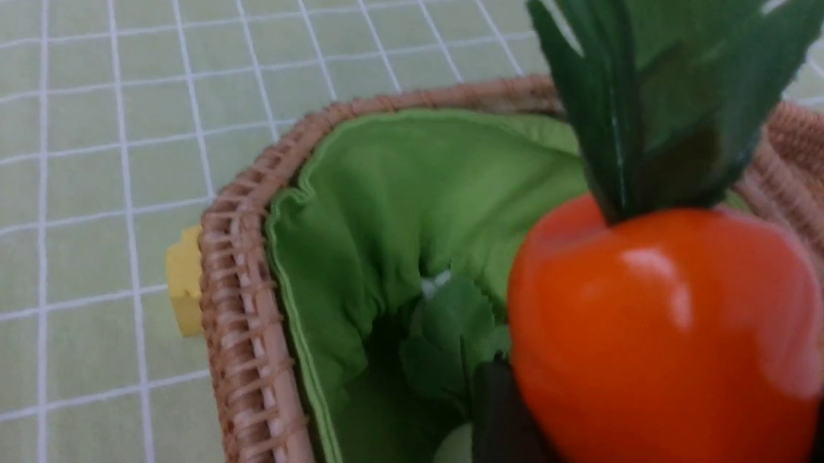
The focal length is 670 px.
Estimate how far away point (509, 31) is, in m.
0.492
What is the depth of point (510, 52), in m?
0.474
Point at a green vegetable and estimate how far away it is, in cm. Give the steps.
Position in the image: (457, 339)
Endpoints: (426, 398), (479, 289)
Size in the image = √((479 - 426)² + (398 - 289)²) = 121 px
Real size ≈ 4.6 cm
Distance = focal length · real size / size in the image = 670 · 4.6 / 121 = 25.5 cm
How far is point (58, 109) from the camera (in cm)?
41.3
